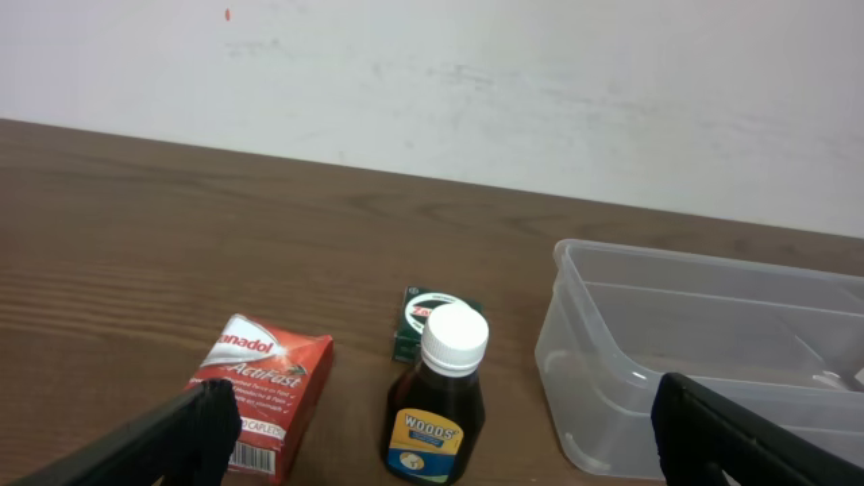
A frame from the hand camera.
tool tip to the dark green ointment box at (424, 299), distance please
0.250 metres
